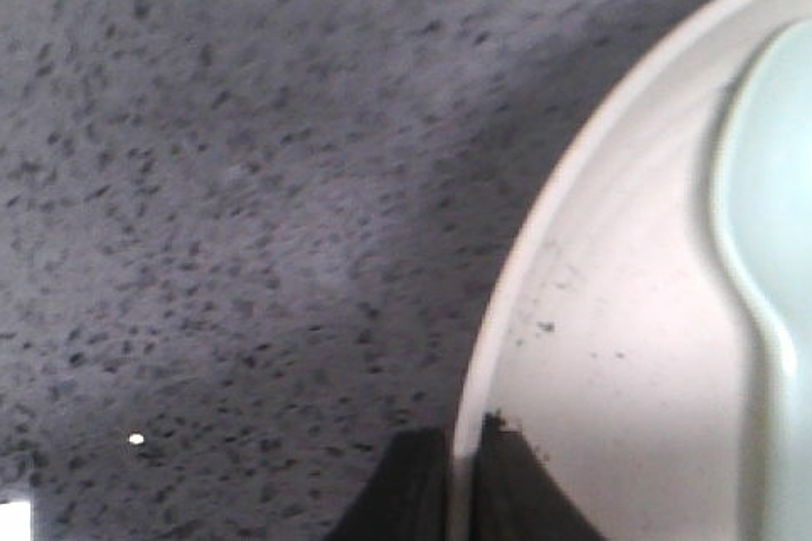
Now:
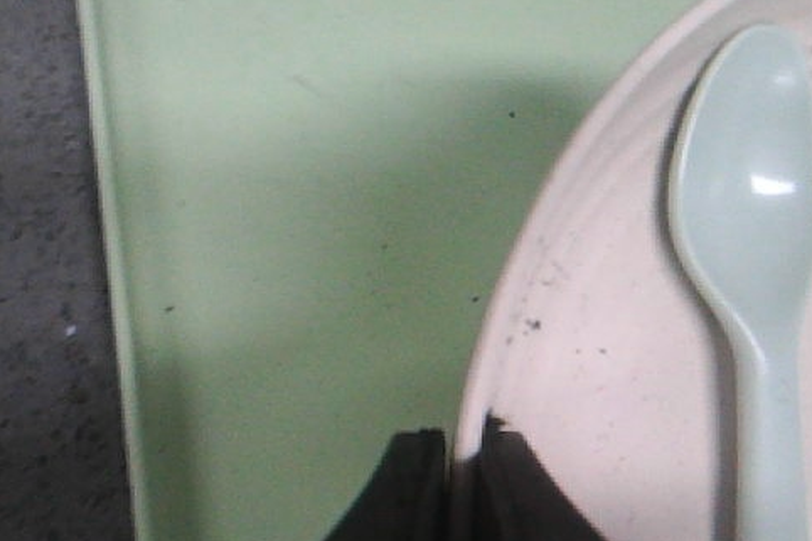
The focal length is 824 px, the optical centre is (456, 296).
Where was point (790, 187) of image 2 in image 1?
moved
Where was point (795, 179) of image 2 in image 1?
moved
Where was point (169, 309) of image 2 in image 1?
out of view
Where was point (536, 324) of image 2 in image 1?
moved
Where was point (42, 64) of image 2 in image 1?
out of view
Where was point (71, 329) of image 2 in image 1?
out of view
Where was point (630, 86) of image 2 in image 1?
moved
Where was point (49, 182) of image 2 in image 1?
out of view
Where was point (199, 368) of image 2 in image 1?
out of view
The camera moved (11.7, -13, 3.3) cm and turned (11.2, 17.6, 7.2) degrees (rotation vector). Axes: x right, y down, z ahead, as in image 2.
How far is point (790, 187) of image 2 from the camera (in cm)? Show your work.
Same point in image 1: it moved, so can't triangulate
Depth ≈ 16.4 cm
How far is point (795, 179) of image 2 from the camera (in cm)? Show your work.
Same point in image 1: it moved, so can't triangulate
Depth ≈ 16.3 cm
